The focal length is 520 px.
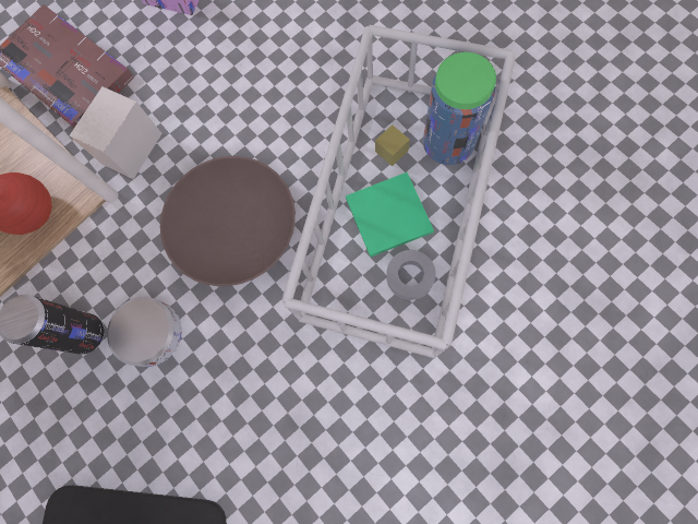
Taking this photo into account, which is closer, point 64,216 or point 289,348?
point 289,348

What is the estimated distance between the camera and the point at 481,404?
625mm

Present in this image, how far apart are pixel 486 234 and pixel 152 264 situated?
443mm

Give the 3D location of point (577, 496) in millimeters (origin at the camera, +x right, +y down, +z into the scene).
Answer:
(257, 263, 595)

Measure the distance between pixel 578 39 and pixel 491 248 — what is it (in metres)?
0.334

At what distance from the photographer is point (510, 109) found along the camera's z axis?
0.723 meters

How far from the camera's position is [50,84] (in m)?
0.750

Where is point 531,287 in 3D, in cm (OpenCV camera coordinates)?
(22.8, 3.2, 65.8)

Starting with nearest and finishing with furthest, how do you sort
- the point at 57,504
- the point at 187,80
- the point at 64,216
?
the point at 57,504
the point at 64,216
the point at 187,80

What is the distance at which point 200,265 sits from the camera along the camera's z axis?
672mm

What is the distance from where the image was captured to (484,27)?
75.9 cm

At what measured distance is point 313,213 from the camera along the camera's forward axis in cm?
57.7

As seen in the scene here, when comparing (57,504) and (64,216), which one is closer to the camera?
(57,504)

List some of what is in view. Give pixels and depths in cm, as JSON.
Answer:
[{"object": "tile", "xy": [388, 214], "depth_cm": 68.3}, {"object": "can", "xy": [144, 332], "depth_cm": 63.5}]

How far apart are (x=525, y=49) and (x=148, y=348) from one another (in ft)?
2.125

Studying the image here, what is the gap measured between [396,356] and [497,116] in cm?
30.5

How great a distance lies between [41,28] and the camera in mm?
777

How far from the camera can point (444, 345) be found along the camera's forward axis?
532mm
